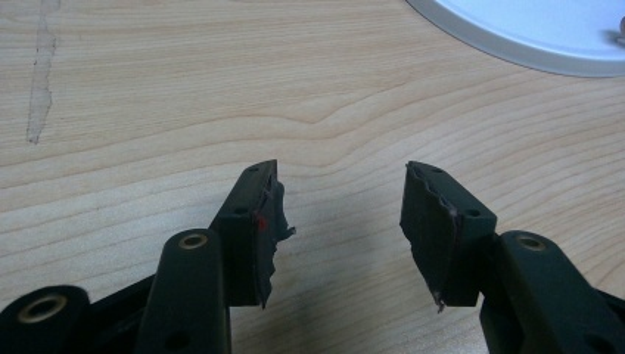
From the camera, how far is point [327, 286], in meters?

About 0.114 meters

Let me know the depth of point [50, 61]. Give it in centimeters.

About 15.9 centimeters

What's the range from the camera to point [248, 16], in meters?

About 0.192 meters

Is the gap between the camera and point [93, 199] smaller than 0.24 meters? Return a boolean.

True

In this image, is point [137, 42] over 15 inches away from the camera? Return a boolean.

False

